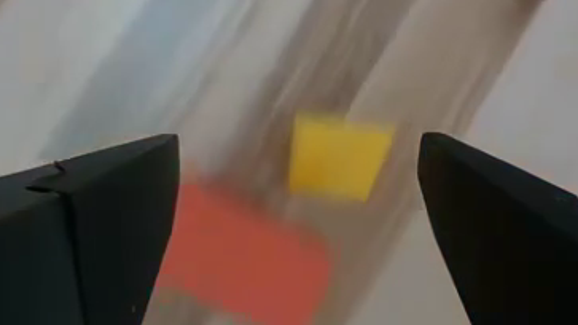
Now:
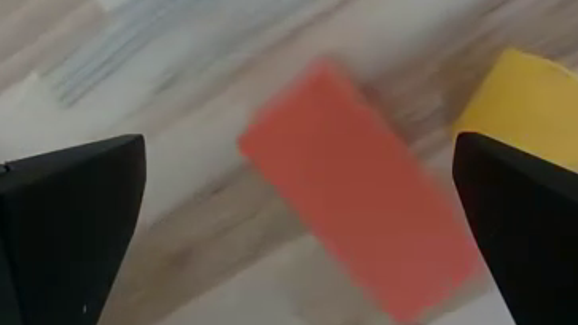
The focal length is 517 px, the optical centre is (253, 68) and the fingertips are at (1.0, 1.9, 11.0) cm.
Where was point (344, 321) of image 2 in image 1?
out of view
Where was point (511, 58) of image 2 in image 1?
[303, 119]
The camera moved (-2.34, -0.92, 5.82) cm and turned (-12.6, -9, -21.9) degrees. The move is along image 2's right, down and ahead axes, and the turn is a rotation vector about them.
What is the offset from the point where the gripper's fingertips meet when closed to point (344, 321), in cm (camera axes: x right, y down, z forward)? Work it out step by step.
Match in image 1: out of view, so can't triangulate
Depth: about 17.0 cm
Right of the camera = (x - centre x) * depth / focal length = (344 - 253) * 17.0 / 517 = 3.0 cm
Down from the camera = (y - centre y) * depth / focal length = (321 - 68) * 17.0 / 517 = 8.3 cm
Offset = (right, down, depth) - fingertips = (3.0, 8.3, 17.0) - (1.0, 1.9, 11.0) = (2.0, 6.4, 6.0) cm
Would closing now pinch that exact spot? no
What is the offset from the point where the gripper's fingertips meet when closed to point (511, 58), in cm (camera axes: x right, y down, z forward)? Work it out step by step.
Match in image 1: (303, 119)
Lens distortion: small
With the camera's turn undone = (303, 119) rotated by (12.6, 9, 21.9) degrees = (383, 38)
Disparity in x = 383 - 511 = -128 px
Pixels from centre = 383 - 253 = 130 px
Depth = (focal length * move right - pixels from centre * move ahead) / disparity = (517 * (-2.34) - 130 * 5.82) / (-128) = (-1209.78 - 756.6) / (-128) = -1966.38 / (-128) = 15.4 cm
Right of the camera = (x - centre x) * depth / focal length = (511 - 253) * 15.4 / 517 = 7.7 cm
Down from the camera = (y - centre y) * depth / focal length = (58 - 68) * 15.4 / 517 = -0.3 cm
Offset = (right, down, depth) - fingertips = (7.7, -0.3, 15.4) - (1.0, 1.9, 11.0) = (6.7, -2.2, 4.4) cm
Would closing now pinch that exact spot? no
